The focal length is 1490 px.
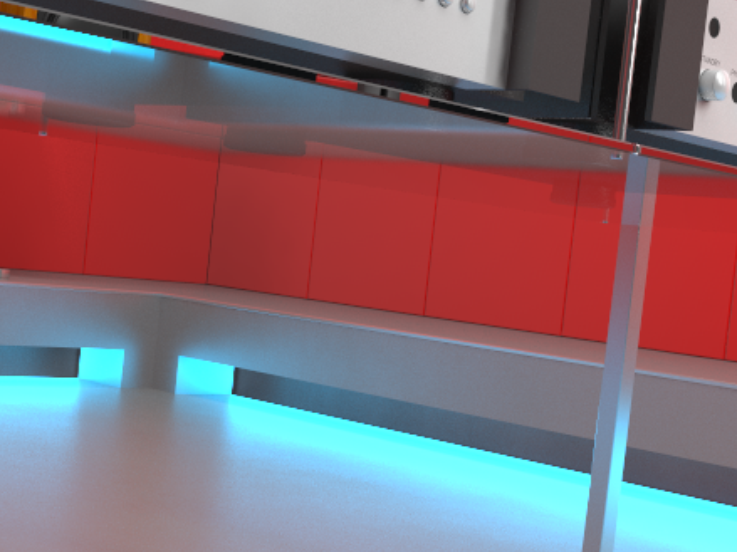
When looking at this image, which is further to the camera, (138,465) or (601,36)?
(138,465)

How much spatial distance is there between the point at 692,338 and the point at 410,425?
75 cm

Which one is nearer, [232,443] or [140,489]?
[140,489]

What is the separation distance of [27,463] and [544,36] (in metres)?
2.00

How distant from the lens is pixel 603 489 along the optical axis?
1603 millimetres

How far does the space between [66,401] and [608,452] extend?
206 cm

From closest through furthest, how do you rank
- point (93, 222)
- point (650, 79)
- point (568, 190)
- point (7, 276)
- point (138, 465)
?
point (650, 79) < point (568, 190) < point (138, 465) < point (7, 276) < point (93, 222)

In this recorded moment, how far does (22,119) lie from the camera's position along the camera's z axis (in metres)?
0.93

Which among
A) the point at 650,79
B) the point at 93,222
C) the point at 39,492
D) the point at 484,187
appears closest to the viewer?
the point at 650,79

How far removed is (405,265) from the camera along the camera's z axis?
4.40m

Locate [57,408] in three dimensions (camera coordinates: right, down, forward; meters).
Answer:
(-0.69, 0.29, 3.28)

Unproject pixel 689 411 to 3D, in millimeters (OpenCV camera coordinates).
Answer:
(600, 255, 2775)

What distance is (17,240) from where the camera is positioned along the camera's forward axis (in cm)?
450

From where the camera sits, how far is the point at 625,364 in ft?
5.25

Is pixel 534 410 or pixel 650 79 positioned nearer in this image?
pixel 650 79

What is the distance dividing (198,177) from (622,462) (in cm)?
350

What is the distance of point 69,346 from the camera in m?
3.72

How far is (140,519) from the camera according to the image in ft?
6.99

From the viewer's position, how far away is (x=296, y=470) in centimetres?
276

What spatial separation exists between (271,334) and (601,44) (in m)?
2.88

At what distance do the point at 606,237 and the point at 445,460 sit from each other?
1027mm

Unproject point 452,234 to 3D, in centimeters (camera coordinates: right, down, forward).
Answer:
(24, -12, 428)

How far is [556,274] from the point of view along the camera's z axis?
401 cm
